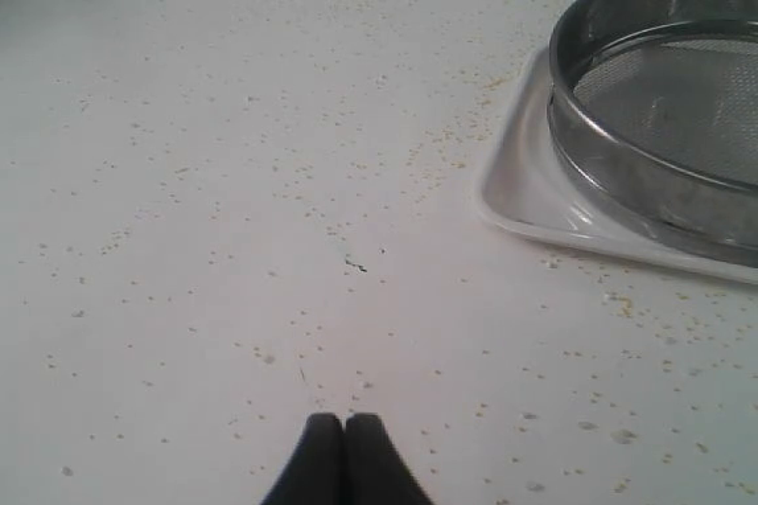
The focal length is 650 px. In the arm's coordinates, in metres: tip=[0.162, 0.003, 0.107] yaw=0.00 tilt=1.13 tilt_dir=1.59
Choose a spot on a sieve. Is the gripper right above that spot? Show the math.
Sieve: at (654, 111)
Going straight down, the gripper lands: below the picture
Error right in the picture ≈ 0.173 m
Error up in the picture ≈ 0.263 m
Picture right, in the arm's axes = (cos(yaw), sin(yaw)) = (cos(0.00), sin(0.00)) = (1.000, 0.000)
Picture up, in the arm's axes = (-sin(yaw), cos(yaw)) = (0.000, 1.000)
Move = error right × picture right + error up × picture up = 0.173 × (1.000, 0.000) + 0.263 × (0.000, 1.000) = (0.173, 0.263) m
New position = tip + move = (0.162, 0.003) + (0.173, 0.263) = (0.335, 0.266) m
Length of the move = √(0.173² + 0.263²) = 0.315 m
Lined up (within 0.02 m)? 0.315 ≥ 0.02, so no
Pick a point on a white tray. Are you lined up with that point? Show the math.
White tray: at (530, 197)
Going straight down, the gripper lands: below the picture
Error right in the picture ≈ 0.098 m
Error up in the picture ≈ 0.212 m
Picture right, in the arm's axes = (cos(yaw), sin(yaw)) = (cos(0.00), sin(0.00)) = (1.000, 0.000)
Picture up, in the arm's axes = (-sin(yaw), cos(yaw)) = (0.000, 1.000)
Move = error right × picture right + error up × picture up = 0.098 × (1.000, 0.000) + 0.212 × (0.000, 1.000) = (0.098, 0.212) m
New position = tip + move = (0.162, 0.003) + (0.098, 0.212) = (0.260, 0.215) m
Length of the move = √(0.098² + 0.212²) = 0.234 m
Lined up (within 0.02 m)? 0.234 ≥ 0.02, so no
